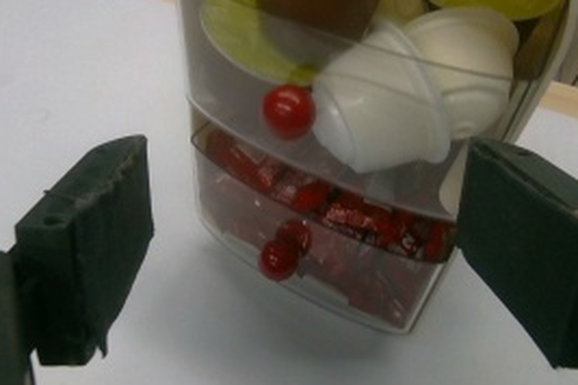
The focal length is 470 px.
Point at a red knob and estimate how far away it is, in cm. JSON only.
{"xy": [289, 111], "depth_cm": 14.1}
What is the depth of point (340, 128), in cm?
15.1
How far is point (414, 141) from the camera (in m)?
0.15
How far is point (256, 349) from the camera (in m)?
0.23
